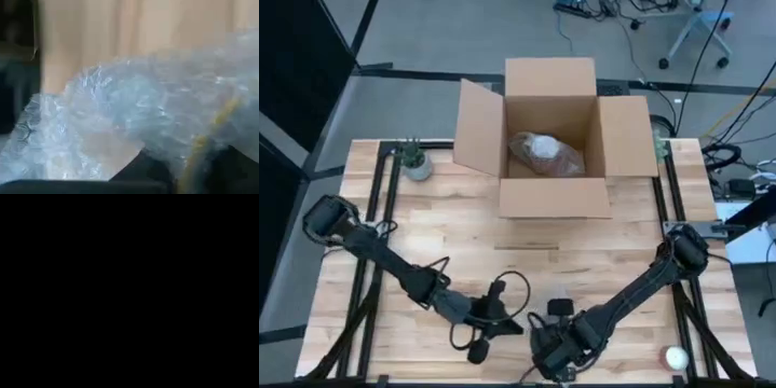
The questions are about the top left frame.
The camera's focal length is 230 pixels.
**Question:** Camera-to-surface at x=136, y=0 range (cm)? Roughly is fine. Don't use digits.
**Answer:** Sixteen centimetres

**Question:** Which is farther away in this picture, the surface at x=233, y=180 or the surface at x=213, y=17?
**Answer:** The surface at x=213, y=17

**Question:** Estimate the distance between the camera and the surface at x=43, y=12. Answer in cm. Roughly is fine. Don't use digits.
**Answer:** Seventeen centimetres

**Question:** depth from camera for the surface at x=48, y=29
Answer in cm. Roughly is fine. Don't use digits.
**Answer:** Eighteen centimetres

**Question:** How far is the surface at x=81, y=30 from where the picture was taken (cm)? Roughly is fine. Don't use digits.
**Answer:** Seventeen centimetres

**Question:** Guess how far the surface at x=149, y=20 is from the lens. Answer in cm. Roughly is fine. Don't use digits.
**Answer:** Sixteen centimetres

